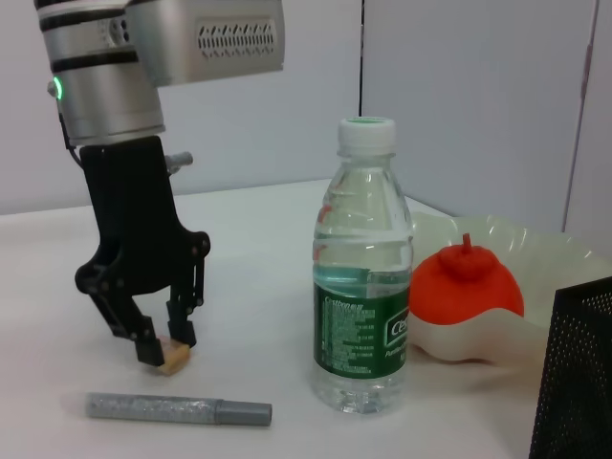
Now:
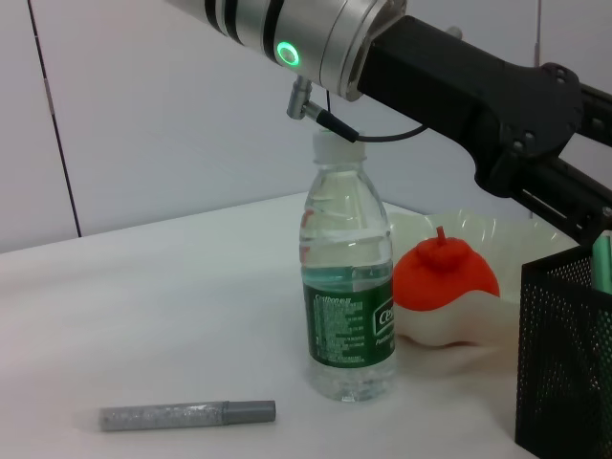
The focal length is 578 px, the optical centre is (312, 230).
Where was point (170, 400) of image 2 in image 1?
[164, 390]
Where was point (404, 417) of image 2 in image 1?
[409, 436]
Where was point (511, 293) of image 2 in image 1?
[536, 312]
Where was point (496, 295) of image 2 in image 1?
[521, 314]
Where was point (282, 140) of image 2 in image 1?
[310, 125]
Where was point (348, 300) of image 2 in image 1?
[360, 307]
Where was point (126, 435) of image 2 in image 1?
[113, 424]
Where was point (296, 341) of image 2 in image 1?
[303, 340]
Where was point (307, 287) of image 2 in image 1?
[317, 287]
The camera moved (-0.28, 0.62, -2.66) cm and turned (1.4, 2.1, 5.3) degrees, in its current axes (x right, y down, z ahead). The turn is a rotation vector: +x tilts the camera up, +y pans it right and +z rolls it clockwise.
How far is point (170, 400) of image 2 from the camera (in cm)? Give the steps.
Same point in image 1: (164, 390)
Lens distortion: small
Without the rotation = (164, 390) rotated by (-1.4, -2.1, -5.3) degrees = (156, 421)
Disparity in y = 421 - 400 = 21 px
Pixels from centre = 421 - 230 = 191 px
Depth = (focal length × move down - pixels from centre × move ahead) / disparity = (578 × 0.62 - 191 × (-2.66)) / 21 = (358.36 - (-508.06)) / 21 = 866.42 / 21 = 41.3 cm
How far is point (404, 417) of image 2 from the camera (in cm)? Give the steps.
Same point in image 1: (409, 436)
Lens distortion: small
Without the rotation = (409, 436) rotated by (-1.4, -2.1, -5.3) degrees = (407, 442)
Disparity in y = 442 - 417 = 25 px
Pixels from centre = 442 - 230 = 212 px
Depth = (focal length × move down - pixels from centre × move ahead) / disparity = (578 × 0.62 - 212 × (-2.66)) / 25 = (358.36 - (-563.92)) / 25 = 922.28 / 25 = 36.9 cm
